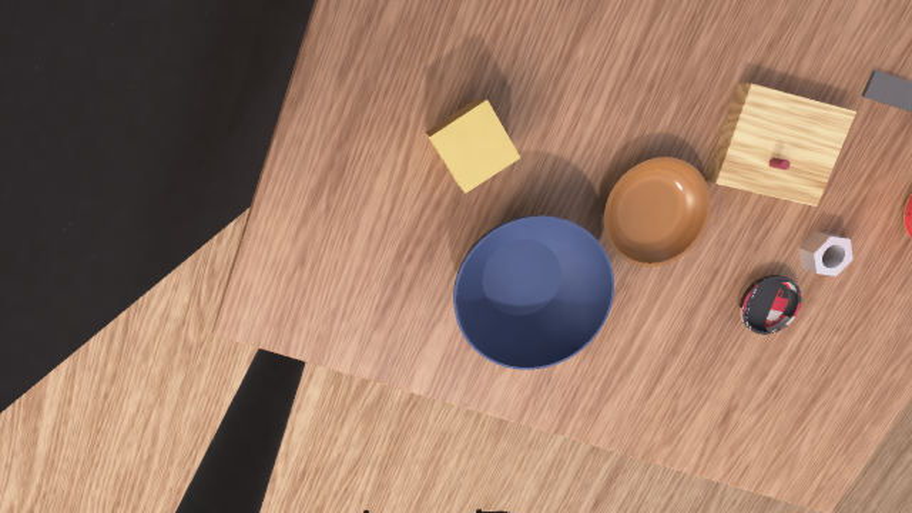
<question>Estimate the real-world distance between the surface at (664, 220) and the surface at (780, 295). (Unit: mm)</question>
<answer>134 millimeters</answer>
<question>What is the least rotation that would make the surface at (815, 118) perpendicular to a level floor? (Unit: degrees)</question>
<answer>90 degrees</answer>
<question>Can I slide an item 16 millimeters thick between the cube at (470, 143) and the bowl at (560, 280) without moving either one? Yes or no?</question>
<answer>yes</answer>
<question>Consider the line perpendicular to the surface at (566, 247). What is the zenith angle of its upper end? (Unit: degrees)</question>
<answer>44 degrees</answer>
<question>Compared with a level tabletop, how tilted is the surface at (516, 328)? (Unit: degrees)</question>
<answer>42 degrees</answer>
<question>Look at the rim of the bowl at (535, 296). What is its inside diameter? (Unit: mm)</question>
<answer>115 millimeters</answer>
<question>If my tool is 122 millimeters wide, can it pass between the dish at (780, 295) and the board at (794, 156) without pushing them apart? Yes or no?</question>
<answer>no</answer>
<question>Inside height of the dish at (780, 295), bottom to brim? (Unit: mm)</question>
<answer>8 millimeters</answer>
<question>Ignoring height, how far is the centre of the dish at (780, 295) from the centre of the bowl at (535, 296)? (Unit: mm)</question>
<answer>217 millimeters</answer>
